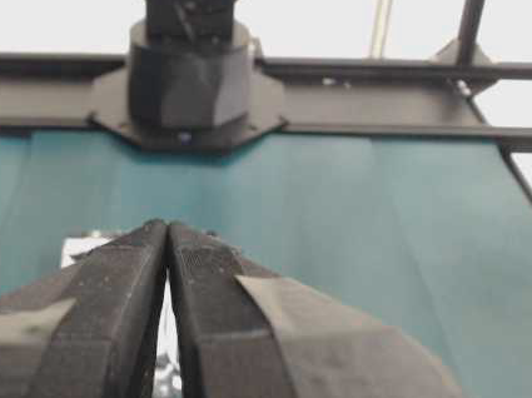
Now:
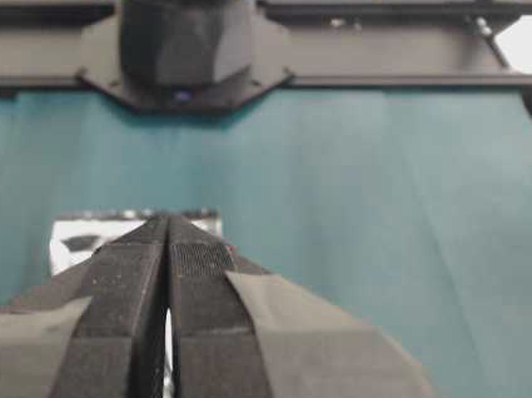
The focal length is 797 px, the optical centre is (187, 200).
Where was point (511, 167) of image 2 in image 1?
[487, 205]
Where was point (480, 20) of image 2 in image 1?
[460, 82]
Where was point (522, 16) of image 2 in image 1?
[499, 80]
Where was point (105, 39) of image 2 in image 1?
[115, 88]
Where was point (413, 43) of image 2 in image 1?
[399, 99]
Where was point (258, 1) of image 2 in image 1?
[256, 60]
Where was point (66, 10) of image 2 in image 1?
[79, 65]
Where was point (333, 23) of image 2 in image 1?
[325, 81]
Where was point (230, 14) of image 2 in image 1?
[231, 63]
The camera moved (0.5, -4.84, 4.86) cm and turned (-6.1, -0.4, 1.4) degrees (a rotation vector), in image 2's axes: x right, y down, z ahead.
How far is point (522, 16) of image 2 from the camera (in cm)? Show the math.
Match in image 1: (499, 80)
Lens distortion: small
Without the rotation = (499, 80) rotated by (6.1, 0.4, -1.4) degrees = (508, -17)
Disparity in y = -17 − 16 = -33 px
Pixels from centre = -17 − 200 = -217 px
Depth = (focal length × move down − pixels from centre × move ahead) / disparity = (797 × (-4.84) − (-217) × 4.86) / (-33) = (-3857.48 − (-1054.62)) / (-33) = -2802.86 / (-33) = 84.9 cm
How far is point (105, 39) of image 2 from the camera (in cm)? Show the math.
Match in image 1: (115, 88)
Lens distortion: small
Without the rotation = (115, 88) rotated by (6.1, 0.4, -1.4) degrees = (115, 2)
Disparity in y = 2 − 39 = -37 px
Pixels from centre = 2 − 200 = -198 px
Depth = (focal length × move down − pixels from centre × move ahead) / disparity = (797 × (-4.84) − (-198) × 4.86) / (-37) = (-3857.48 − (-962.28)) / (-37) = -2895.2 / (-37) = 78.2 cm
